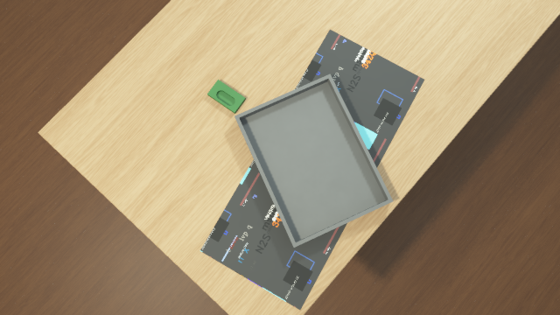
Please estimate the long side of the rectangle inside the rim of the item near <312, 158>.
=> Approximately 31 cm
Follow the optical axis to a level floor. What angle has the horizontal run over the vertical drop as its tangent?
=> Approximately 9 degrees
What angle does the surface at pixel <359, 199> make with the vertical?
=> Approximately 90 degrees
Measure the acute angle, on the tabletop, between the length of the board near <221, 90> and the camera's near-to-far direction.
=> Approximately 55 degrees
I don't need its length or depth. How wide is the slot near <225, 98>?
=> Approximately 2 cm
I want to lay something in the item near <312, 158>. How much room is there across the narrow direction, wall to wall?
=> Approximately 23 cm
